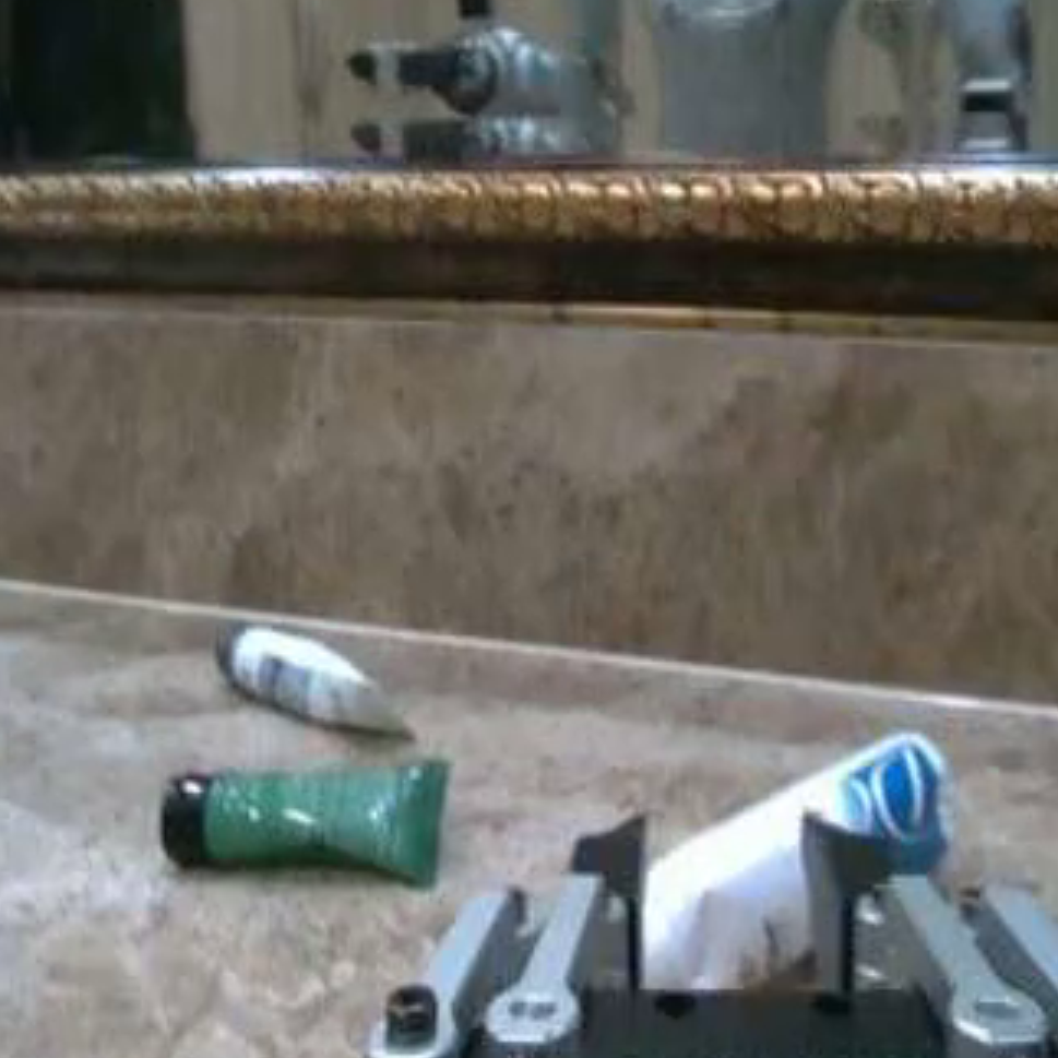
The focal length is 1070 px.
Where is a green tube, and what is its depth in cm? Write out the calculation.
Position in the image: (348, 817)
Opposite edges: (165, 800), (439, 823)
Apparent size = √((439 - 165)² + (823 - 800)²) = 275 px
Real size ≈ 9.8 cm
Distance from the camera = focal length · real size / apparent size = 1070 · 9.8 / 275 = 38.1 cm
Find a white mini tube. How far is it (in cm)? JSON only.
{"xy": [725, 899], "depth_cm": 31.5}
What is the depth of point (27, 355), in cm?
58.8
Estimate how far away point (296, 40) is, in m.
2.55
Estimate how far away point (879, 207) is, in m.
0.44
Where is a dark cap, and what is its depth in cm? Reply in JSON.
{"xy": [188, 791], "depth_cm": 38.4}
